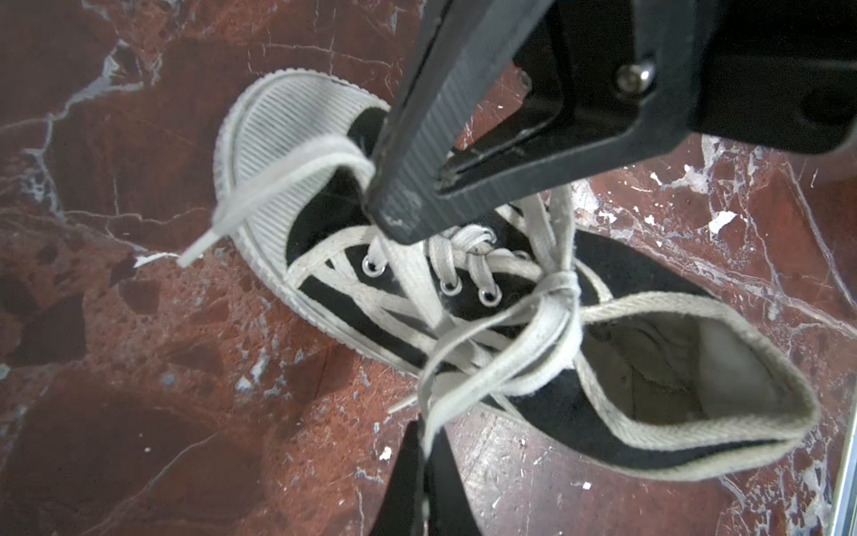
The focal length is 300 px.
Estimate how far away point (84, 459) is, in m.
0.122
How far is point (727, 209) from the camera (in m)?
0.212
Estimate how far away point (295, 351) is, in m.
0.143
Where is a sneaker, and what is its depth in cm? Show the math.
Position in the image: (576, 337)
Edge pixels: (226, 119), (708, 477)
Apparent size = sqrt((708 - 226)**2 + (477 - 119)**2) = 600 px
Physical size ~ 20.6 cm
Distance from the camera = focal length * physical size / apparent size = 300 * 20.6 / 600 = 10.3 cm
